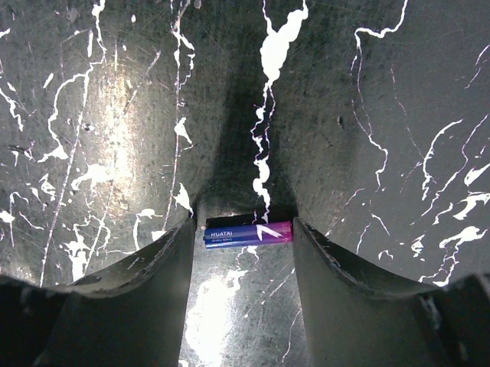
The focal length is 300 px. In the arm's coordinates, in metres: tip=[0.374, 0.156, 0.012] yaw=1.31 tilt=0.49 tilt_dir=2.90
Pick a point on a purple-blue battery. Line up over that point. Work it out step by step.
Purple-blue battery: pixel (254, 235)
Going straight down, the gripper lands at: (244, 225)
Error right in the picture ≈ 0.005 m
Error up in the picture ≈ -0.004 m
Picture right, in the arm's axes = (cos(yaw), sin(yaw)) = (cos(1.31), sin(1.31)) = (0.258, 0.966)
Picture up, in the arm's axes = (-sin(yaw), cos(yaw)) = (-0.966, 0.258)
Move = error right × picture right + error up × picture up = 0.005 × (0.258, 0.966) + (-0.004) × (-0.966, 0.258) = (0.005, 0.004) m
Goal = tip + move = (0.374, 0.156) + (0.005, 0.004) = (0.379, 0.160) m
Length of the move = √(0.005² + 0.004²) = 0.006 m
Lined up before the move (within 0.02 m)? 0.006 < 0.02, so yes
